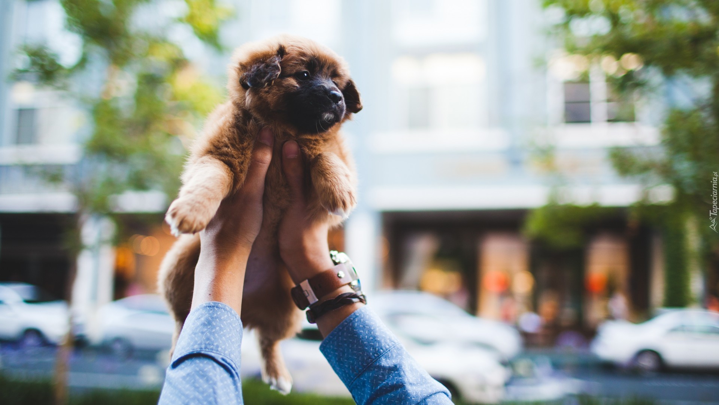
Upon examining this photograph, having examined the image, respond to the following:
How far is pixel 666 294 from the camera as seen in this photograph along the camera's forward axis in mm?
12461

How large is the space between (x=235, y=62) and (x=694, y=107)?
168 inches

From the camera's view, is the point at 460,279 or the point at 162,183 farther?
the point at 460,279

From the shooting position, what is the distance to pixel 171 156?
217 inches

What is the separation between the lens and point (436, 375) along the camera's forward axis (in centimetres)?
646

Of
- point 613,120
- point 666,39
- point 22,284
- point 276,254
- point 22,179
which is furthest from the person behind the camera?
point 22,284

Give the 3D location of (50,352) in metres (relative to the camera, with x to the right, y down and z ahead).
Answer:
(-7.49, 3.63, 10.81)

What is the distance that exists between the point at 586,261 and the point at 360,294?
1505cm

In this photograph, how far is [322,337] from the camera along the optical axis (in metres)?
1.48

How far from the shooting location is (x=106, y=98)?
532 cm

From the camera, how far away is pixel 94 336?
11.9 meters

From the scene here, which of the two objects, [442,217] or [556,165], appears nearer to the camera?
[556,165]

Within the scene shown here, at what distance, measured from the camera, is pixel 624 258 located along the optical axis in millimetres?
14352

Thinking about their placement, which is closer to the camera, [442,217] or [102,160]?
[102,160]

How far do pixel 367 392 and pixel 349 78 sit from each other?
4.10ft

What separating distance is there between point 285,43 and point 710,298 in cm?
1191

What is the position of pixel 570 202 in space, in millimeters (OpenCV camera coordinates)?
(2701, 2, 5719)

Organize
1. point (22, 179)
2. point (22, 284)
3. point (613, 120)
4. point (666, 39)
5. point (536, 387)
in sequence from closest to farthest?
point (666, 39) < point (613, 120) < point (536, 387) < point (22, 179) < point (22, 284)

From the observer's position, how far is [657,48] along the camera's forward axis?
3736 millimetres

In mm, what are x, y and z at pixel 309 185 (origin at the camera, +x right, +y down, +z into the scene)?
(-186, -62, 1672)

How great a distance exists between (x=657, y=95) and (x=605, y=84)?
48cm

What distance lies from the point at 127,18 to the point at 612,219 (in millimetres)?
14360

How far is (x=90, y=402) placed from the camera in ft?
16.3
